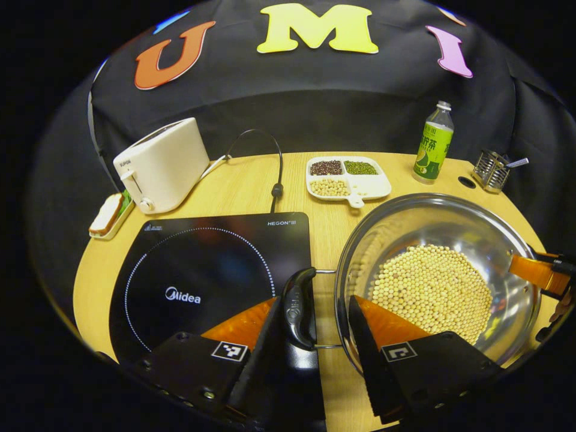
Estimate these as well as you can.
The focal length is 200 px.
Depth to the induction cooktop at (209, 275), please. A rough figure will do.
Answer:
17 centimeters
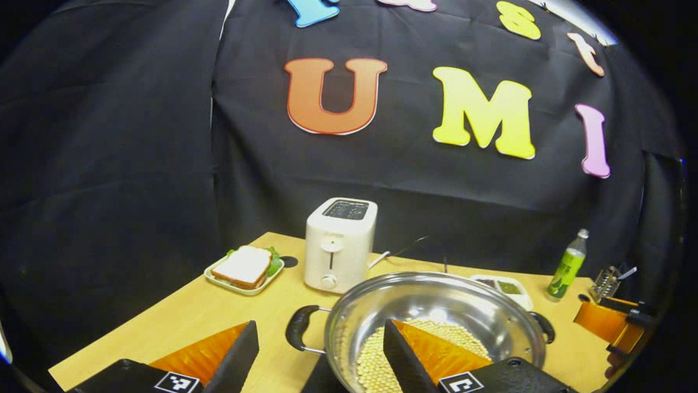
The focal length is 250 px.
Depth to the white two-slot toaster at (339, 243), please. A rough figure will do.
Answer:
41 centimeters
